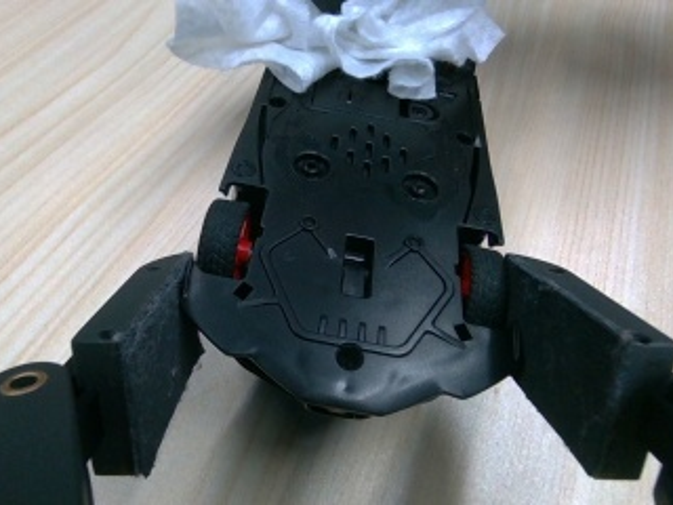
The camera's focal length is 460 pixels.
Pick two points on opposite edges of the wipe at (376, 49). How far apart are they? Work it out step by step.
Physical size ≈ 9.1 cm
Opposite edges: (171, 49), (493, 49)
Size in pixels = 493 - 171 = 322 px
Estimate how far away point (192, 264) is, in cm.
9.1
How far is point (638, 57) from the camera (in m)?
0.207
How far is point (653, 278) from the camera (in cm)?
14.1
